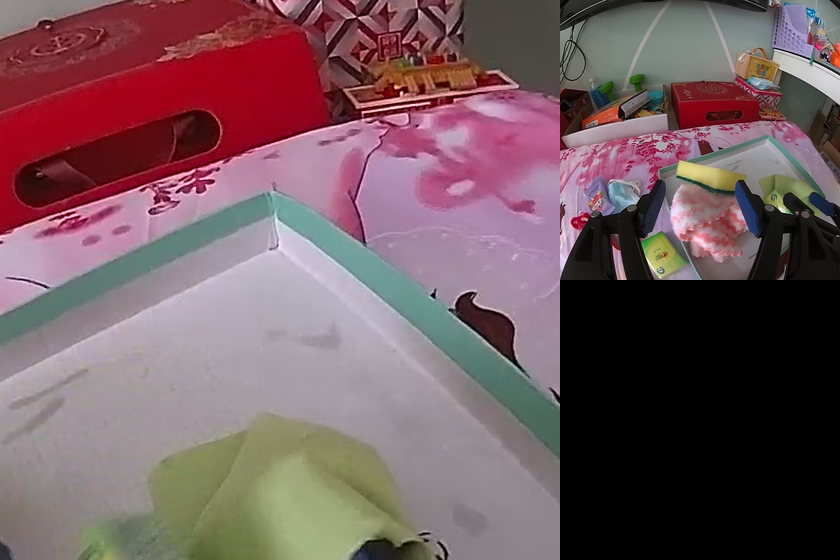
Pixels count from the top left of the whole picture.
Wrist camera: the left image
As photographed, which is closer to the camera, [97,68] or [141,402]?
[141,402]

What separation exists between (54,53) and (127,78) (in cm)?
11.6

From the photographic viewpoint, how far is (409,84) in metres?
0.538

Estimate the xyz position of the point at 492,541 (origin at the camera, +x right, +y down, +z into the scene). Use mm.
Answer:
(70, 79, 186)

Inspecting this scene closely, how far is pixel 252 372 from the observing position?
0.829ft

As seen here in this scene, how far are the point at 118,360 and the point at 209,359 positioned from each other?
3.9cm

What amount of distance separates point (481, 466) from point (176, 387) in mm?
119

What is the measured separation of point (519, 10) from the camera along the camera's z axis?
2.793ft

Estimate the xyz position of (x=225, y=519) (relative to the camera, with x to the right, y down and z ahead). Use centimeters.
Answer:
(-1.3, 6.4, 16.5)

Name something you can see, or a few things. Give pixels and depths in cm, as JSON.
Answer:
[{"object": "light green cloth", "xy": [291, 509], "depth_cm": 14.4}, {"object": "red box", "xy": [99, 126], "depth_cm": 44.0}]

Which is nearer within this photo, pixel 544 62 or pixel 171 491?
pixel 171 491

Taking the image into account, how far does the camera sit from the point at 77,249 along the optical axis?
335 mm

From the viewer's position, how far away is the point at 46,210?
0.437m

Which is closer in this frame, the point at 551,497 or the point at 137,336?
the point at 551,497

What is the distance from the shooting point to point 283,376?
0.820 ft

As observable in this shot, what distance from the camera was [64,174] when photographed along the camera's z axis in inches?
17.27

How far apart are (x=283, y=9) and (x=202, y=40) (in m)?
0.088

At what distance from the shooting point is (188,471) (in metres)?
0.216
